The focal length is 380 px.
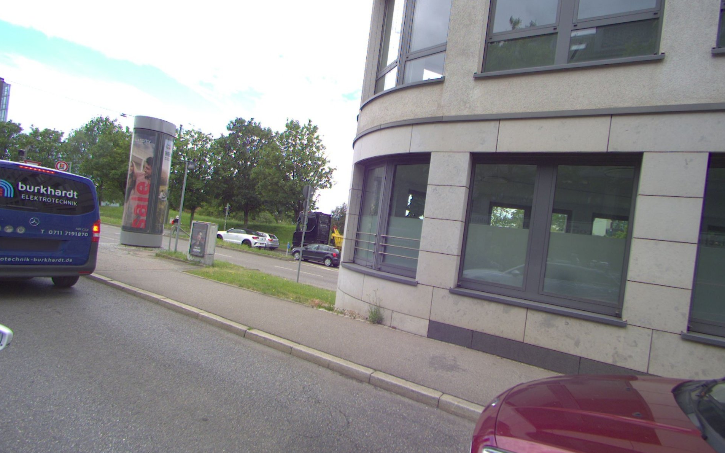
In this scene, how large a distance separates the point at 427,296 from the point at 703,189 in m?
3.52

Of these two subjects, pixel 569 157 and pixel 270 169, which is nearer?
pixel 569 157

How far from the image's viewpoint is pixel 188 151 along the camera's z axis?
122 ft

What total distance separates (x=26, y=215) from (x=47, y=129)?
5742cm

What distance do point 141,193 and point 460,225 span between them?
43.4ft

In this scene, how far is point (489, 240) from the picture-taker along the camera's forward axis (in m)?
5.56

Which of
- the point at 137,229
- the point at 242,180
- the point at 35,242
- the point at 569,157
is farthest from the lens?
the point at 242,180

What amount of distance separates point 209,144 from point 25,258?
125 ft

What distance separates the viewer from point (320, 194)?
36.4 m

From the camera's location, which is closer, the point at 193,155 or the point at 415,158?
the point at 415,158

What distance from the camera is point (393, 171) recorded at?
6.71m

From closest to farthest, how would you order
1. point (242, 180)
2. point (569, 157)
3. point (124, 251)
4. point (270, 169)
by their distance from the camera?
point (569, 157) < point (124, 251) < point (270, 169) < point (242, 180)

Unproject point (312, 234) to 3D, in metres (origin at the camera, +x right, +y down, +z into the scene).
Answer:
(-3.97, 0.61, 30.14)

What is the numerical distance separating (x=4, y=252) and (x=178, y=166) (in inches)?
1583

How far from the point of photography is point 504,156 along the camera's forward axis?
5.48 meters

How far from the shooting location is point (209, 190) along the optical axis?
130 ft

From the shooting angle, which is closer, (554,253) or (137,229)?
(554,253)

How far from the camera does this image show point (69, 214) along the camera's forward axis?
570 centimetres

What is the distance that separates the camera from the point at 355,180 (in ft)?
25.4

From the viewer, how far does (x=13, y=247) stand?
17.1 ft

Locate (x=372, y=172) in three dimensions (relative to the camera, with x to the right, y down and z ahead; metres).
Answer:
(0.22, -1.09, 7.85)

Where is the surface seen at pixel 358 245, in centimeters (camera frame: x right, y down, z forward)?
(-7, 37, 767)

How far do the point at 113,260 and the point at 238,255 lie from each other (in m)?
14.8
